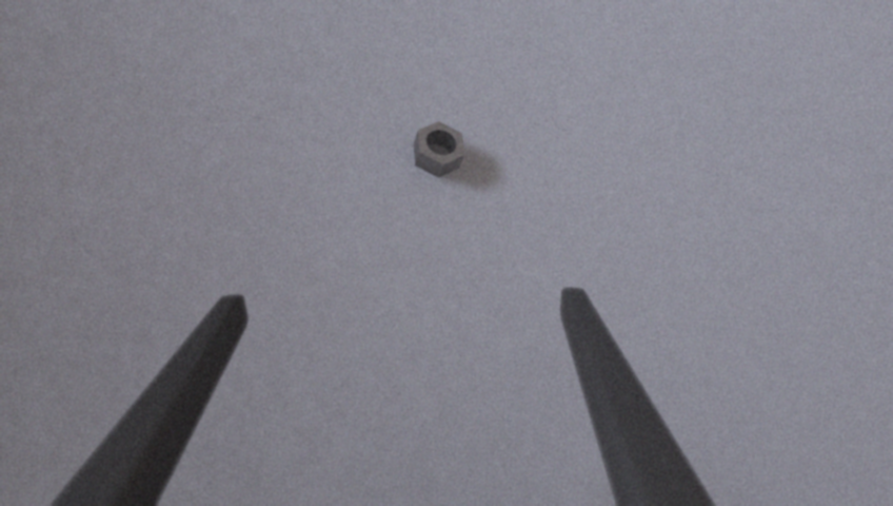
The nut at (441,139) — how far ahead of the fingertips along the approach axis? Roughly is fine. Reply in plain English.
It's 115 millimetres.
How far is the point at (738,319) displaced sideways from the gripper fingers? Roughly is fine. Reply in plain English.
112 millimetres right, more or less.
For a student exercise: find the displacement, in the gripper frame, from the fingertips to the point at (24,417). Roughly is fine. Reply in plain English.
It's 98 millimetres left, 45 millimetres down and 18 millimetres forward.
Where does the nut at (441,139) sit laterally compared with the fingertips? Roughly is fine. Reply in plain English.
7 millimetres right, approximately.
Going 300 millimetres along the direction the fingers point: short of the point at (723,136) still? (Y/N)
N
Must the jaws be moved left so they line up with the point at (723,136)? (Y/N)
N
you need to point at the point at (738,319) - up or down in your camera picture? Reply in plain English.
Move down in the image.
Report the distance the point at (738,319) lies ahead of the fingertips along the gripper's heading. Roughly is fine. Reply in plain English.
Looks like 84 millimetres.
